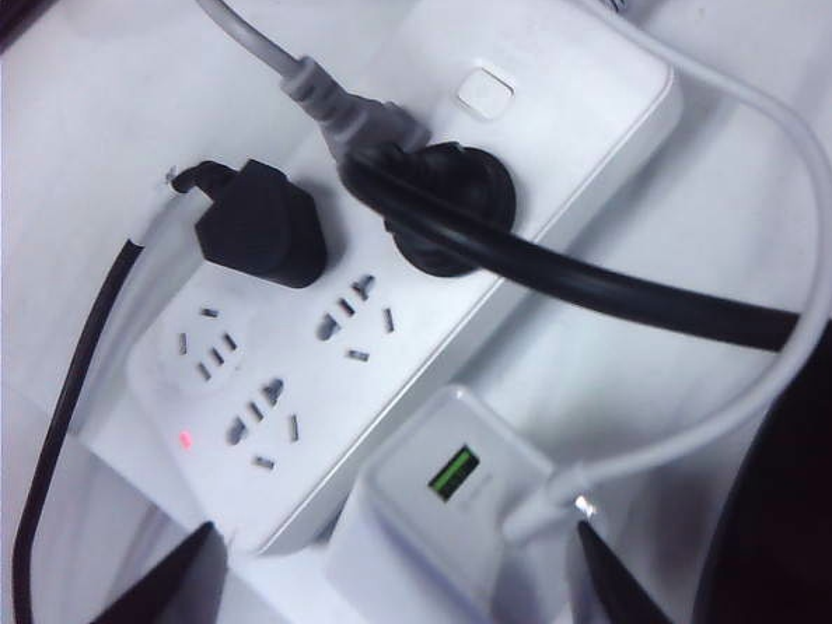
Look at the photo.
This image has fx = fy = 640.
Q1. Is the end effector offset to the right relative to the black plug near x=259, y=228? Answer in JSON.
A1. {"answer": true}

Q2. In the picture, is the white charger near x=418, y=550 further left or further right than the black plug? Answer in JSON.
A2. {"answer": "right"}

Q3. in this photo, which way does the socket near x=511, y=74 have to slide to end up at the black plug: right or left? Answer in JSON.
A3. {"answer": "left"}

Q4. The black plug doesn't move, so does the white charger have to travel farther from the camera or closer to the camera to get to it? Answer in JSON.
A4. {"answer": "farther"}

Q5. The black plug stays put; if you carried the green port there, would you move it right or left across the image? Answer in JSON.
A5. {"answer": "left"}

Q6. Would a 0.048 m advance of the gripper leave its fingertips short of the spot where they're even with the green port? Answer in JSON.
A6. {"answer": false}

Q7. would the white charger travel farther from the camera or closer to it on its way to the socket? Answer in JSON.
A7. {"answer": "farther"}

Q8. Toward the socket, does the green port need to move up or down in the image? Answer in JSON.
A8. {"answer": "up"}

